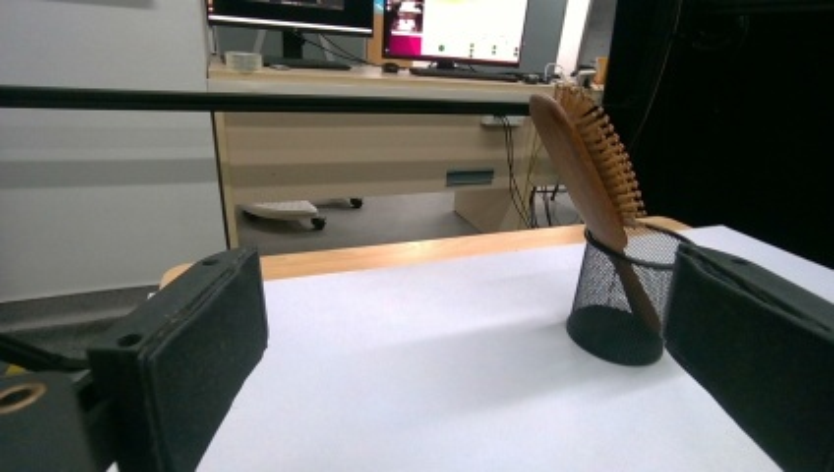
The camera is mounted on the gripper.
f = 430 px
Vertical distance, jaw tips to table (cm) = 18
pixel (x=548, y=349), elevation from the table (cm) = 0
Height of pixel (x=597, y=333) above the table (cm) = 2
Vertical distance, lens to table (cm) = 23
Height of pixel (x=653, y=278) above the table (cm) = 8
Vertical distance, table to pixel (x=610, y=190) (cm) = 15
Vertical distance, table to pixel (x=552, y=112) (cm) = 20
